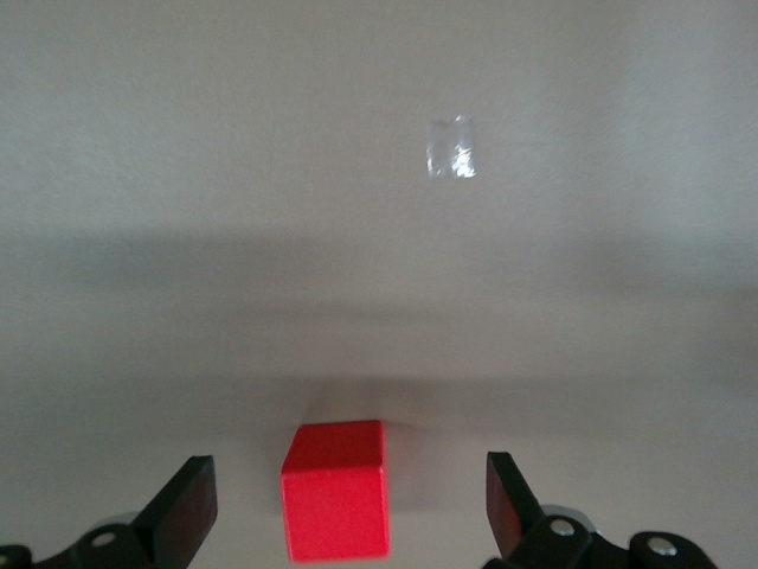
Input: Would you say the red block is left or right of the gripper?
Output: Left for the red block.
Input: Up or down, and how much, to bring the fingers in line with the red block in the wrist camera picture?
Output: You need 4.3cm down.
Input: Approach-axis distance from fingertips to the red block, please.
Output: That'd be 5.0cm.
